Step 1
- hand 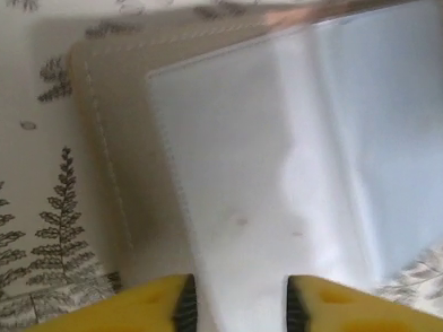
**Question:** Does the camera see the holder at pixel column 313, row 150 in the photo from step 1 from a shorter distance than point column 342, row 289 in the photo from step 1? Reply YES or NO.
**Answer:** NO

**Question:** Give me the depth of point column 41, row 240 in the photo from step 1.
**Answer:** 10.6 cm

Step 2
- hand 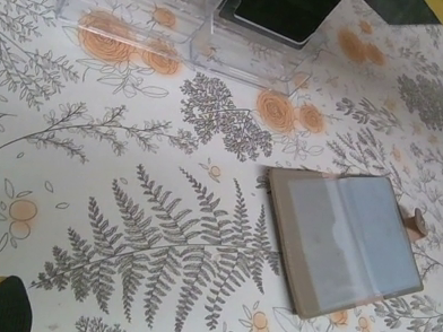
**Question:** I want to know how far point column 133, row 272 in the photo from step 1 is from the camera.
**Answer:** 11.4 cm

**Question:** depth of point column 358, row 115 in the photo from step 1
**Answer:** 14.9 cm

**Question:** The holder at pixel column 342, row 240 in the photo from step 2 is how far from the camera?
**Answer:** 32.6 cm

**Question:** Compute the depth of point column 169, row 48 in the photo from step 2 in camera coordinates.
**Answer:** 31.9 cm

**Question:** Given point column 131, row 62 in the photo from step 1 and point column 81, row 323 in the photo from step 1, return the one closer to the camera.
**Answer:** point column 81, row 323 in the photo from step 1

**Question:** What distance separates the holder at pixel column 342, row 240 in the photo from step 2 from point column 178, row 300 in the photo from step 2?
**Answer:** 13.6 cm

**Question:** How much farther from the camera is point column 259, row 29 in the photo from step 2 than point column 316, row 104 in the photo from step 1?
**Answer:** 20.0 cm

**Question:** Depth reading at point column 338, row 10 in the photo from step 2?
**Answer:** 49.0 cm

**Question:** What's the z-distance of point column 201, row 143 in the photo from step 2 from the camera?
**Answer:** 30.6 cm

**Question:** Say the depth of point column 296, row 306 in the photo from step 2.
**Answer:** 29.3 cm

